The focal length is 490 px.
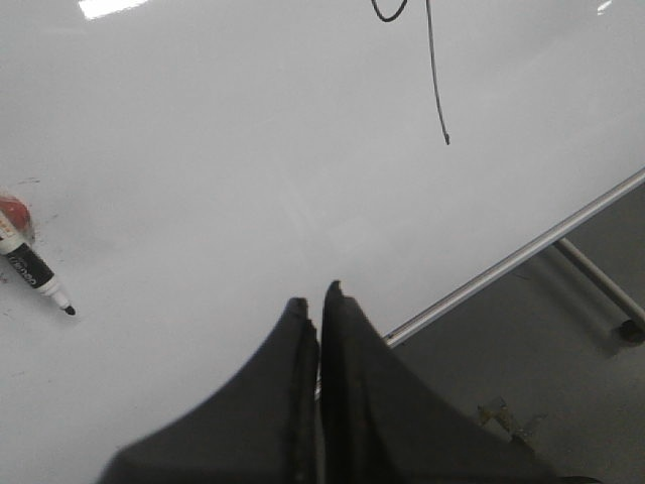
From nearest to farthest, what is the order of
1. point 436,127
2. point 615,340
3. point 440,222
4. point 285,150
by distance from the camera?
point 285,150 → point 436,127 → point 440,222 → point 615,340

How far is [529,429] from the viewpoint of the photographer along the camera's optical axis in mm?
1097

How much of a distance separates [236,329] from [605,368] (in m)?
1.085

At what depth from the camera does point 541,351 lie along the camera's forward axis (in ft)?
3.903

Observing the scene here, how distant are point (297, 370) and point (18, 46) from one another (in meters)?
0.282

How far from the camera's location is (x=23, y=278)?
0.985 feet

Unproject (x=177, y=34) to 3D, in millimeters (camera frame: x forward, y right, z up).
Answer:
(315, -92, 117)

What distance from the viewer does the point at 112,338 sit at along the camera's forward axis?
0.361 metres

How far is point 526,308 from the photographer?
124.9 centimetres

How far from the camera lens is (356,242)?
43.1cm

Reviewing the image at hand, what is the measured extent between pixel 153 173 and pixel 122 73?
67mm

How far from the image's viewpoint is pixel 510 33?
43.3cm

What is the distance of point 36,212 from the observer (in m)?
0.313

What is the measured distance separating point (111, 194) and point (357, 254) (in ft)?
0.678

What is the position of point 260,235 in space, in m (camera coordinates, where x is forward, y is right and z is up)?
(0.387, -0.049, -0.012)

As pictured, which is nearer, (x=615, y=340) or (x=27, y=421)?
(x=27, y=421)

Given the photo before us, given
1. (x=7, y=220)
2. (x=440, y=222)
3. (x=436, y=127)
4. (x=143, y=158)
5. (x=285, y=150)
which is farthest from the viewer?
(x=440, y=222)

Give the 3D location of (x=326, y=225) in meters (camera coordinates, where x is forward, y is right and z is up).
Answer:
(0.412, 0.002, -0.005)

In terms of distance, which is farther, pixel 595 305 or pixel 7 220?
pixel 595 305

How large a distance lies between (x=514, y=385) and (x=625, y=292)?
1.110 feet

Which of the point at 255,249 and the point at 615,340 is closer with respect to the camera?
the point at 255,249

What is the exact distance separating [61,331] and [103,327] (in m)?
0.026

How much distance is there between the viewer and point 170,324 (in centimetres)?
37.8
